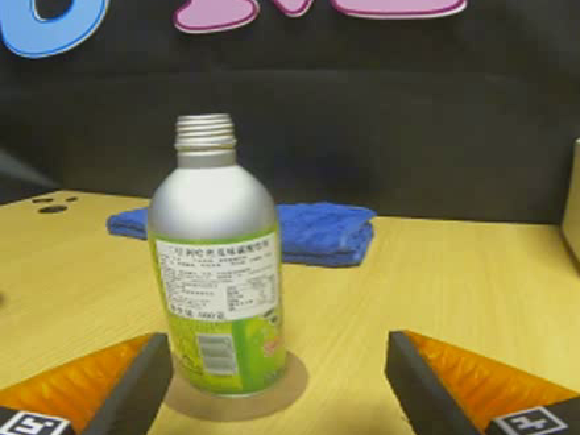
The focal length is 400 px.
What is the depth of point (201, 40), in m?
0.51
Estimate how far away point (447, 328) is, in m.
0.26
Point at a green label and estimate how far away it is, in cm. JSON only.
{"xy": [218, 274], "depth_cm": 18.5}
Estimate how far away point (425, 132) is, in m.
0.47
